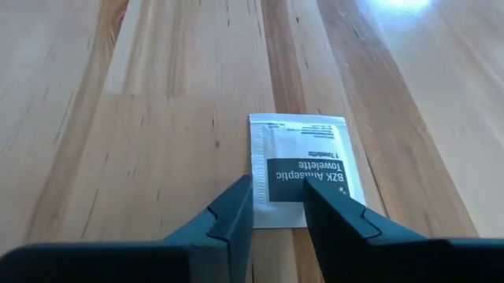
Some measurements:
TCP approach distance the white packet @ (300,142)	18 mm.
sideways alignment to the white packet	Right by 11 mm.
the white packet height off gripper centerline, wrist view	Up by 13 mm.
